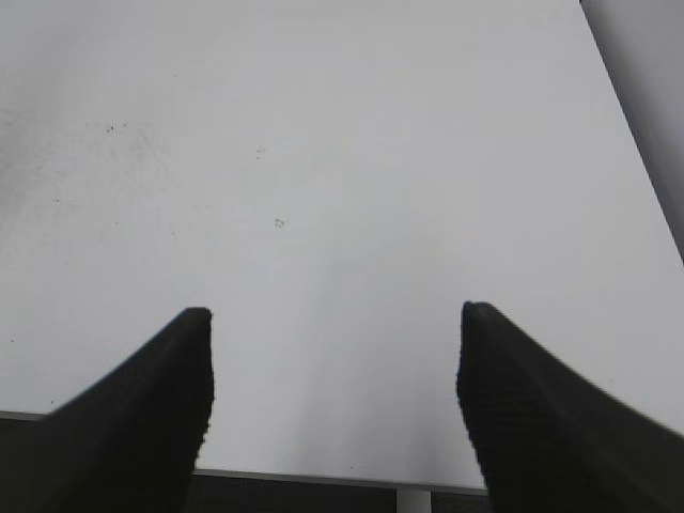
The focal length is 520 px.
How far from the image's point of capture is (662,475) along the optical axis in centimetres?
6.1

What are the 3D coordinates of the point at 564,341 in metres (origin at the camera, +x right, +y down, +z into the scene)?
(0.155, 0.074, 0.372)

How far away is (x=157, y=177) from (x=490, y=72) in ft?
1.146

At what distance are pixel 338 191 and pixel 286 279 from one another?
9.6 centimetres

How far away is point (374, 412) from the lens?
1.108 ft

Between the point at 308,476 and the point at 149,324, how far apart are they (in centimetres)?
15.0

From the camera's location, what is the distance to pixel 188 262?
399 mm

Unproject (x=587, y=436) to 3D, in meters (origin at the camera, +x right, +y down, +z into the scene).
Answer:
(0.032, 0.027, 0.071)

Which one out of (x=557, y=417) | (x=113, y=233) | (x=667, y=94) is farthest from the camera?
(x=667, y=94)

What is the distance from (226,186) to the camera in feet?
1.464

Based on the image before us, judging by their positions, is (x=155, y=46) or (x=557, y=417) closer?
(x=557, y=417)

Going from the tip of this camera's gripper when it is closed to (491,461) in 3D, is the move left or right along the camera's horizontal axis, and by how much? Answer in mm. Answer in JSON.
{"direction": "right", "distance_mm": 29}

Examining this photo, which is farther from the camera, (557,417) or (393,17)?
(393,17)

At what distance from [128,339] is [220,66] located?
0.996ft

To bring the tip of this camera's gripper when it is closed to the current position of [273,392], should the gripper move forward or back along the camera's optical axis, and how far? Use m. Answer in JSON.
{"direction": "forward", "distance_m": 0.221}

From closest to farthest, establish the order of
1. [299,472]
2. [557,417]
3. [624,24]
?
[557,417] → [299,472] → [624,24]

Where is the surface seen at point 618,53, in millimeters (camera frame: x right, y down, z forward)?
(299, -200, 578)

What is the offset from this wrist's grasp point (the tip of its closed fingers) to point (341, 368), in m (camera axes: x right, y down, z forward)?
(-0.001, 0.063, 0.233)

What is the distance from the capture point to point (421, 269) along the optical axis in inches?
15.82

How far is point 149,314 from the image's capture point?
1.217 feet

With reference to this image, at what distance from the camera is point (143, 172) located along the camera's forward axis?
451mm

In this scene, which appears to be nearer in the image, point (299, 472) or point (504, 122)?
point (299, 472)

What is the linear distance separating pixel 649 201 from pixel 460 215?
0.547 ft

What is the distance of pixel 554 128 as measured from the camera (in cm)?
50.3

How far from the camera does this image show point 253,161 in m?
0.464

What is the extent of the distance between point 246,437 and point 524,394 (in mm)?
274

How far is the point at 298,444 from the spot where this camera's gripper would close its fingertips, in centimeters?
22.9
